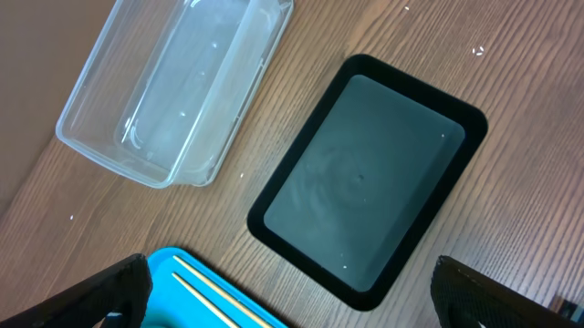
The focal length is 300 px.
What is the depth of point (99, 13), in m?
0.476
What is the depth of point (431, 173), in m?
0.370
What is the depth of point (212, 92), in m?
0.340
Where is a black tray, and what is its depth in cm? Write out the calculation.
Position in the image: (366, 182)
Opposite edges: (305, 272), (425, 84)
Size in the image = sqrt((425 - 305)^2 + (272 - 84)^2) = 223 px
Real size: about 28.0 cm
Depth = focal length * real size / size in the image = 300 * 28.0 / 223 = 37.7 cm
